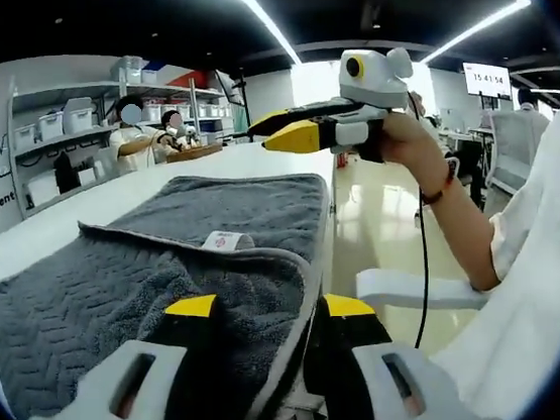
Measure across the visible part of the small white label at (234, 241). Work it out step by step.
Real size ≈ 3.9 cm
Edge pixels: (205, 241), (252, 241)
Apparent size = 252 - 205 = 47 px
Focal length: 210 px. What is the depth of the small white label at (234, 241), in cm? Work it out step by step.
Depth = focal length * real size / apparent size = 210 * 3.9 / 47 = 17.4 cm
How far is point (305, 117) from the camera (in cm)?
22.3
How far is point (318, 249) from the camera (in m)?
0.175
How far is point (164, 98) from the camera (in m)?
3.155
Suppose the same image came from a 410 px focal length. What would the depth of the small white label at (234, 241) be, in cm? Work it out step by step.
Depth = focal length * real size / apparent size = 410 * 3.9 / 47 = 34.0 cm
